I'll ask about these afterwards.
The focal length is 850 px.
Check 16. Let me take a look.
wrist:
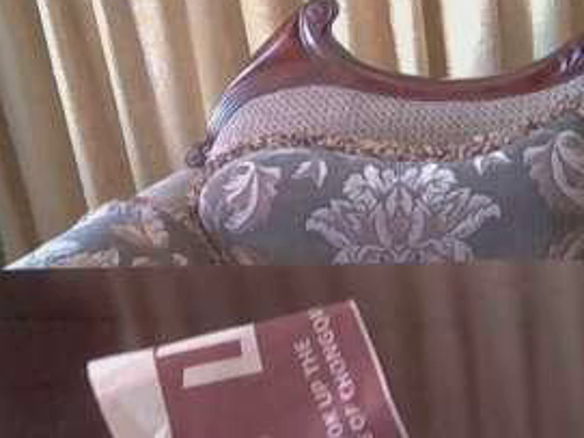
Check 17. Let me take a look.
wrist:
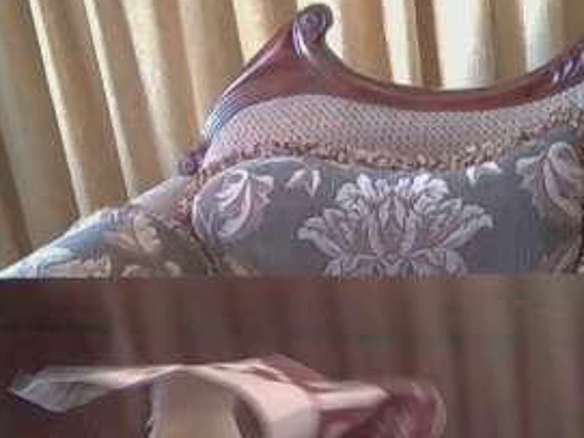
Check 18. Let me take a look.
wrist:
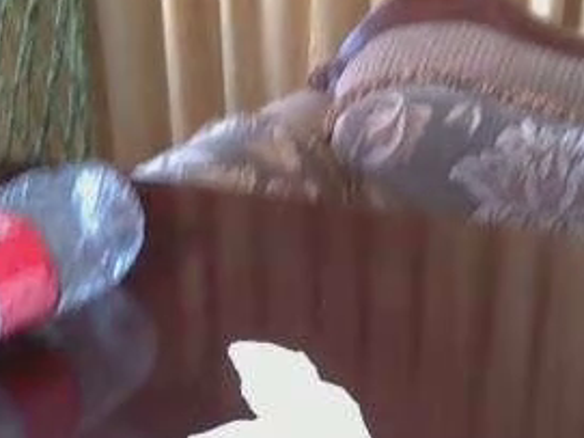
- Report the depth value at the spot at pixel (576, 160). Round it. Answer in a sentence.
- The spot at pixel (576, 160) lies at roughly 1.3 m from the camera.
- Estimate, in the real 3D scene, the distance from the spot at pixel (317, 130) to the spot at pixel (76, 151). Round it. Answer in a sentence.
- As the crow flies, the spot at pixel (317, 130) to the spot at pixel (76, 151) is 0.8 m.
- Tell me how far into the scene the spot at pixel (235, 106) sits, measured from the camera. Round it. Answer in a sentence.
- Seen from the camera, the spot at pixel (235, 106) lies at a depth of 2.5 m.
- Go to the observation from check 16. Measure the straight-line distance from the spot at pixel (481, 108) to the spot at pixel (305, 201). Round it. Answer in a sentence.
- A straight line from the spot at pixel (481, 108) to the spot at pixel (305, 201) would be 0.4 m long.
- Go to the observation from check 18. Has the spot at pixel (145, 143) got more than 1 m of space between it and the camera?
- yes
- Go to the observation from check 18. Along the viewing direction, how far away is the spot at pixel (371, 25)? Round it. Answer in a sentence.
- Seen from the camera, the spot at pixel (371, 25) lies at a depth of 1.7 m.
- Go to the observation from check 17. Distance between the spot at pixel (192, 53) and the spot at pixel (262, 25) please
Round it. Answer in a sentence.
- In the real scene, the spot at pixel (192, 53) and the spot at pixel (262, 25) are separated by 0.2 m, point to point.
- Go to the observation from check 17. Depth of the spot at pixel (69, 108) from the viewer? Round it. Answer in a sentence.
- Relative to the camera, the spot at pixel (69, 108) sits at a depth of 2.6 m.
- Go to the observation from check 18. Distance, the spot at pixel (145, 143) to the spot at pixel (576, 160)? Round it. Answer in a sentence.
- In the real scene, the spot at pixel (145, 143) and the spot at pixel (576, 160) are separated by 1.7 m, point to point.
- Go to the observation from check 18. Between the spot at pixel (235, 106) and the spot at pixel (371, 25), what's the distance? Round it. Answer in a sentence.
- The spot at pixel (371, 25) lies at a distance from the spot at pixel (235, 106) of about 0.9 m.
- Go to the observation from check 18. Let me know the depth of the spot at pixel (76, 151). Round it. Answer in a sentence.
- Along the camera's viewing axis, the spot at pixel (76, 151) is 2.1 m out.
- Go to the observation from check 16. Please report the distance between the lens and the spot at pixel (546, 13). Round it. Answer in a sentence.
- The distance from the camera to the spot at pixel (546, 13) is 2.0 m.
